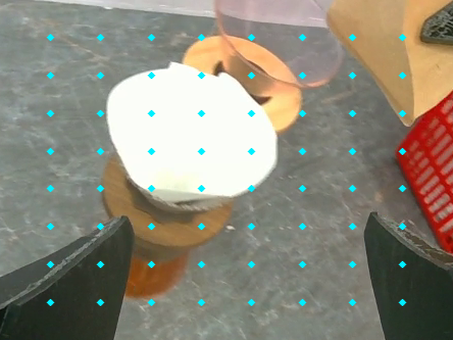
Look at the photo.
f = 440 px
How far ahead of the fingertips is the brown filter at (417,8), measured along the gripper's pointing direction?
The brown filter at (417,8) is 0.159 metres ahead.
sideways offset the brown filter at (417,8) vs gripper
Should be 0.099 metres to the right.
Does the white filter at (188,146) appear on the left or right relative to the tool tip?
Left, no doubt.
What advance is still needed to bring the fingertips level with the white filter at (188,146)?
0.098 metres from the fingertips.
